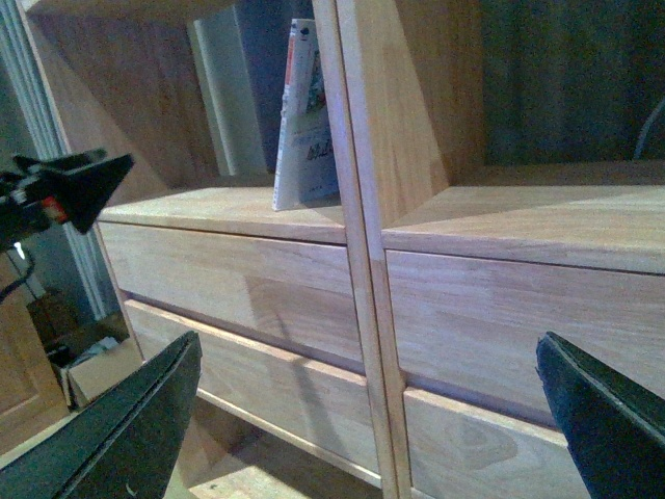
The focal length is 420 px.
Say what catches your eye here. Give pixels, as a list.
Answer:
- cardboard box [88,365]

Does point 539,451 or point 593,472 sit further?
point 539,451

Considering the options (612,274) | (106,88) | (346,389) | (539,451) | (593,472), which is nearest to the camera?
(593,472)

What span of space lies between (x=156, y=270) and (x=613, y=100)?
0.728 metres

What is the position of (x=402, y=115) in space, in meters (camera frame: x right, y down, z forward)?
(0.065, -0.128, 0.381)

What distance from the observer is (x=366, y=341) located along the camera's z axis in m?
0.439

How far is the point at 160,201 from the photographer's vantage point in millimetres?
709

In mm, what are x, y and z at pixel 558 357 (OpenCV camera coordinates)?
(50, 23, 92)

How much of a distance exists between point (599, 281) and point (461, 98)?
0.292 meters

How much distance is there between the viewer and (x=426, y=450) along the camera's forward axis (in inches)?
17.99

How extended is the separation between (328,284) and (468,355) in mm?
156

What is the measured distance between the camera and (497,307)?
0.342m

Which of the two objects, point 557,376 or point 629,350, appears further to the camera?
point 629,350

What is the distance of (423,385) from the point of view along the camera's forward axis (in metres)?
0.438

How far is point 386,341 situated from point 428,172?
18.4 cm

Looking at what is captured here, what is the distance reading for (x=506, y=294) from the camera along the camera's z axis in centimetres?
33.3

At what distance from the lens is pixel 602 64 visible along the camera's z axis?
571 millimetres

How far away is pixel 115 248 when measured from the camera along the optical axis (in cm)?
72.9
